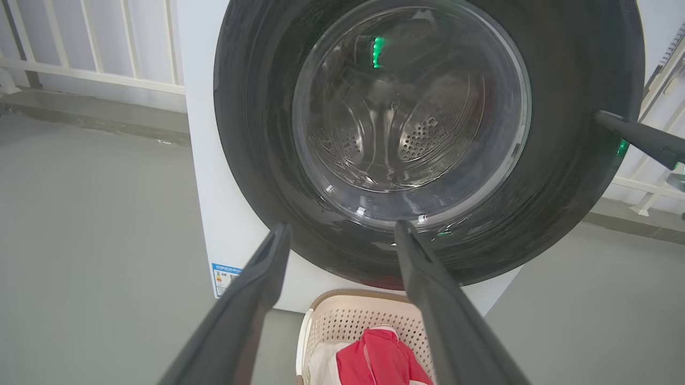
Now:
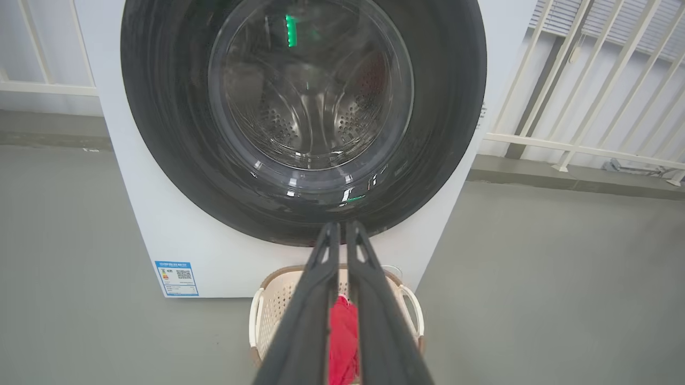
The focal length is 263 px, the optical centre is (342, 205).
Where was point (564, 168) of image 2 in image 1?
[644, 211]
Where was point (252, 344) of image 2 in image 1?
[298, 372]
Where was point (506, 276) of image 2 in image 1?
[569, 330]
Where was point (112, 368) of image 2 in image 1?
[160, 362]
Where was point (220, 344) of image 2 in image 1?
[262, 356]
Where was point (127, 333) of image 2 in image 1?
[178, 329]
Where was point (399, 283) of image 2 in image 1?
hidden
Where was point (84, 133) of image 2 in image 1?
[160, 127]
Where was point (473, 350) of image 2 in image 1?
out of view
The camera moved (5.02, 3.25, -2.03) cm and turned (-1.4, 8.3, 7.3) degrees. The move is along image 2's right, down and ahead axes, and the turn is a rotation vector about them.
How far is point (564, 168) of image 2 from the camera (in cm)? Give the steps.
Match in image 1: (644, 211)
Lens distortion: too large to triangulate
Estimated depth: about 151.7 cm
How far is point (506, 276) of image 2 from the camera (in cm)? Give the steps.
Match in image 1: (569, 330)
Lens distortion: too large to triangulate
Estimated depth: about 89.4 cm
